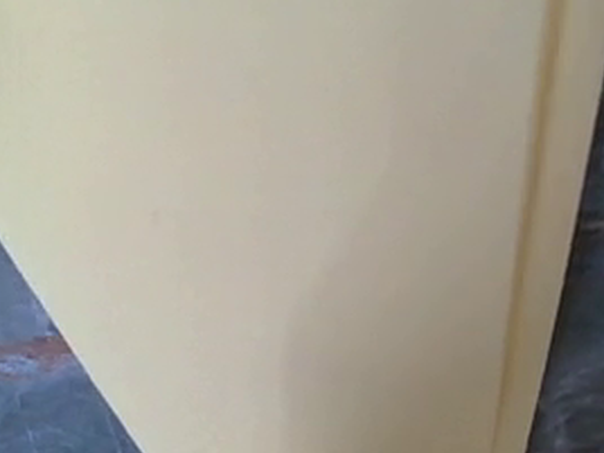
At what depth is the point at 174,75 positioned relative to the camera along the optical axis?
0.264 ft

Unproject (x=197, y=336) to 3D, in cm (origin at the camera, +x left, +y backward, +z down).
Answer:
(1.0, -8.8, 1.1)

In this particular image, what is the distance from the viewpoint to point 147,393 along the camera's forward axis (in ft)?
0.31

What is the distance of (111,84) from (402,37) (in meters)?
0.03

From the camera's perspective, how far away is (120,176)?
8.7 cm

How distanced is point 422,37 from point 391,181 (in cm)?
1.2

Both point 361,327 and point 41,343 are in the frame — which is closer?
point 361,327

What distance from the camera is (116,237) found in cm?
9.0

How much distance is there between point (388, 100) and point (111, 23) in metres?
0.03

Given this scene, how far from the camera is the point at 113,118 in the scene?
0.280 ft

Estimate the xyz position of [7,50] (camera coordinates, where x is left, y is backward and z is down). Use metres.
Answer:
(0.028, -0.089, -0.017)

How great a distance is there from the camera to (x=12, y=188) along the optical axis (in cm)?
9.5

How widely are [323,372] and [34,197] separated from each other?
1.42 inches

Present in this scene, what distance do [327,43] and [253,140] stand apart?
1.1 centimetres

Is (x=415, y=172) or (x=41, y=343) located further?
(x=41, y=343)

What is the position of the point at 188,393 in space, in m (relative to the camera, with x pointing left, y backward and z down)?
(0.012, -0.091, 0.017)

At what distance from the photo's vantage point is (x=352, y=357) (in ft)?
0.26

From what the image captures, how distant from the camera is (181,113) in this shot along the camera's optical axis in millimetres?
81

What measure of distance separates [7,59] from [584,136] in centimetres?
5.6

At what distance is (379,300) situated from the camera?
0.08m

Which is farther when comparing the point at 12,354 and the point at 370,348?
the point at 12,354
